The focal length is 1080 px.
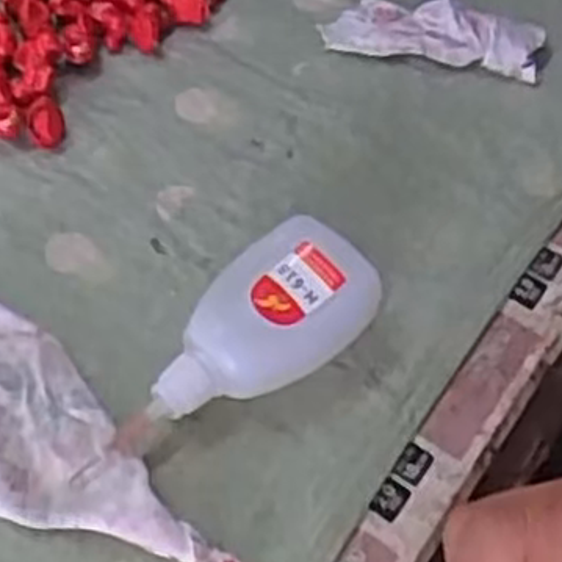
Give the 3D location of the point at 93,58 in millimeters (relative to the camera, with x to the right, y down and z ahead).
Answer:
(-76, -90, 426)

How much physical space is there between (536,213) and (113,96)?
0.17 meters

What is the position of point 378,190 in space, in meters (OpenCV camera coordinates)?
(0.036, -0.034, 0.405)

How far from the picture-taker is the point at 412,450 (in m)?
0.35

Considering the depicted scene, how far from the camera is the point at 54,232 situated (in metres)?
0.38

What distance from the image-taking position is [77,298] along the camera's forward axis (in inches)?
14.44

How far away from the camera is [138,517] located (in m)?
0.31

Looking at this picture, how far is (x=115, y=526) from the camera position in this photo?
1.035ft

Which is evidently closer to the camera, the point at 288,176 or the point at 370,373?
the point at 370,373

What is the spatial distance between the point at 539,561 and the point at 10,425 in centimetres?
16.7

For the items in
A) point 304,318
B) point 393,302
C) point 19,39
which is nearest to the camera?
point 304,318

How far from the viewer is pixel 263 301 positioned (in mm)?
344

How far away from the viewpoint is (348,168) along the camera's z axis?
0.41 metres

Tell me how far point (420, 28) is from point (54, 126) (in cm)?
15.5

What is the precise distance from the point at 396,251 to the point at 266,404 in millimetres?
80

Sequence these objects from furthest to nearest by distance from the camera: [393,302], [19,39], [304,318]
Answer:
1. [19,39]
2. [393,302]
3. [304,318]

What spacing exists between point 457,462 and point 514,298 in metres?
0.07

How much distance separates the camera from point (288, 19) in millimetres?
452

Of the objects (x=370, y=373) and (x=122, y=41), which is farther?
(x=122, y=41)

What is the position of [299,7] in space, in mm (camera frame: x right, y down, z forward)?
(8, -118, 456)

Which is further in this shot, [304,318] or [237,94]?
[237,94]

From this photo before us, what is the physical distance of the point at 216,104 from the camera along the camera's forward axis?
1.383 feet

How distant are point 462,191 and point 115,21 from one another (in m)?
0.15
